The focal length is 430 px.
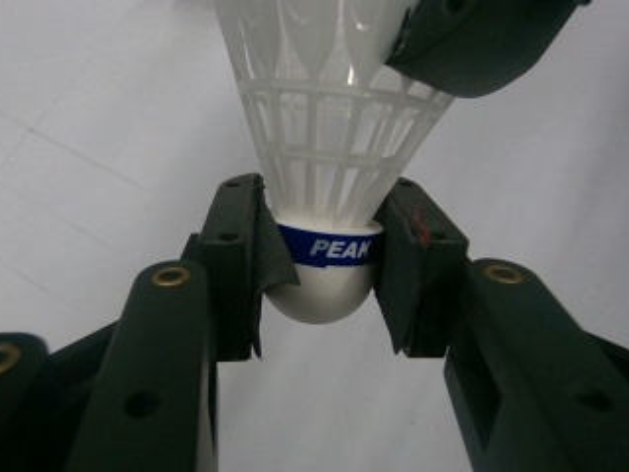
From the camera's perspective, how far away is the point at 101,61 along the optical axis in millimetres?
219

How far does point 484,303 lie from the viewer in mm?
71

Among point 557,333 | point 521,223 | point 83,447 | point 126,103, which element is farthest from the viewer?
point 126,103

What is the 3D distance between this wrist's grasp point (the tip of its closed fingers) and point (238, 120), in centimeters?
11.7

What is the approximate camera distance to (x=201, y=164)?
0.199 m

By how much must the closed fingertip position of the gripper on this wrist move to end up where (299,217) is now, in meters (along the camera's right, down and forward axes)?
(-0.002, 0.001, -0.019)

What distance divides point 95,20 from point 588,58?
0.848 ft

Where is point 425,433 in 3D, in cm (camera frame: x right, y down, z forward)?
(4.2, 7.5, 16.2)

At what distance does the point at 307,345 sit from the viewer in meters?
0.173

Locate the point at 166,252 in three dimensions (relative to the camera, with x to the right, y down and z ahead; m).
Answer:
(-0.066, 0.007, 0.185)

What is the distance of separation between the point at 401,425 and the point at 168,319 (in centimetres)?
12.8

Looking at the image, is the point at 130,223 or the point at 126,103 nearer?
the point at 130,223

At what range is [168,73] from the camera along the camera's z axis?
0.216 metres

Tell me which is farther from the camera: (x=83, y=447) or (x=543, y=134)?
(x=543, y=134)

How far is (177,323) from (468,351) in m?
0.052

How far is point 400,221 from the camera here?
0.091m

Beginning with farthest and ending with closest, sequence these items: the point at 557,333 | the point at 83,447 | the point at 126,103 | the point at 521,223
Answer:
the point at 126,103 → the point at 521,223 → the point at 557,333 → the point at 83,447

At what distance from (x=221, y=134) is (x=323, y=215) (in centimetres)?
13.4

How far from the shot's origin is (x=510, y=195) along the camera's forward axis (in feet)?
0.633

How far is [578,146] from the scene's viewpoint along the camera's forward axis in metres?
0.201

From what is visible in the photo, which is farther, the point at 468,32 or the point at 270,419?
the point at 270,419

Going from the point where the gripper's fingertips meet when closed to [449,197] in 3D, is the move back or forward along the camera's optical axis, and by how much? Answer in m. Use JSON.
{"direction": "forward", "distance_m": 0.085}

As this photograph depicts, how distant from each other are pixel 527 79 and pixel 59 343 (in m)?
0.247

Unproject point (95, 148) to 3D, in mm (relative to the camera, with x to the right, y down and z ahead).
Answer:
(-107, -43, 203)

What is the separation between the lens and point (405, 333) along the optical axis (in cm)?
8.9

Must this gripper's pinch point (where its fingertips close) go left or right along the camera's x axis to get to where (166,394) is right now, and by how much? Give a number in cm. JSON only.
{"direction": "left", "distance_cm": 1.8}

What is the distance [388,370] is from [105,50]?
0.214 metres
